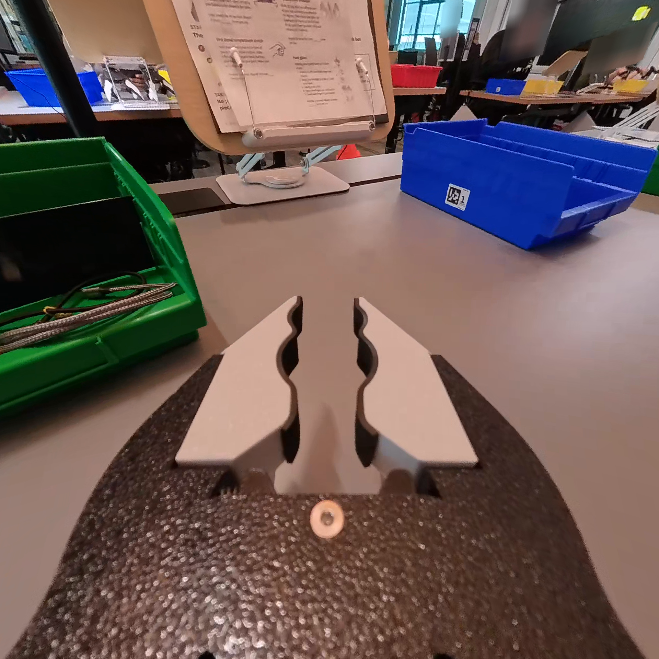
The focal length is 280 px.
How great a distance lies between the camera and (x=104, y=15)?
1028 mm

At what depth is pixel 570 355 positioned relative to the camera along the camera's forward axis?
241 mm

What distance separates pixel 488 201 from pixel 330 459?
41.0 centimetres

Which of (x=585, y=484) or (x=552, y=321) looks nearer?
(x=585, y=484)

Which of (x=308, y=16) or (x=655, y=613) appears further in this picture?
(x=308, y=16)

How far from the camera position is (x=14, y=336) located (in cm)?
15.9

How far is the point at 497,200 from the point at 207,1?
422 millimetres

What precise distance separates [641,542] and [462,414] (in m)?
0.173

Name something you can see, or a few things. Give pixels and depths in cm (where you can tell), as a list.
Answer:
- green bin (157, 249)
- blue bin (499, 199): 37.7 cm
- grey table (392, 285): 30.8 cm
- document stand (309, 135): 38.2 cm

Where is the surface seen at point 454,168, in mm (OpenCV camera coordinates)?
(188, -242, 415)

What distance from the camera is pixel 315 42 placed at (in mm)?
382

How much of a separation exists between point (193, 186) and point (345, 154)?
3271 millimetres

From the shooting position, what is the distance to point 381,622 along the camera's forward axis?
0.039 metres

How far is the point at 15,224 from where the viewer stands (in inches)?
8.73

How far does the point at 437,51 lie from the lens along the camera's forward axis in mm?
4348

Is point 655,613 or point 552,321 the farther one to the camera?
point 552,321

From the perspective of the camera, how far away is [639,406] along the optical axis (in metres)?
0.206

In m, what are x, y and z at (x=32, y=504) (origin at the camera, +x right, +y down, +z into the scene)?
(-0.161, 0.095, 0.150)
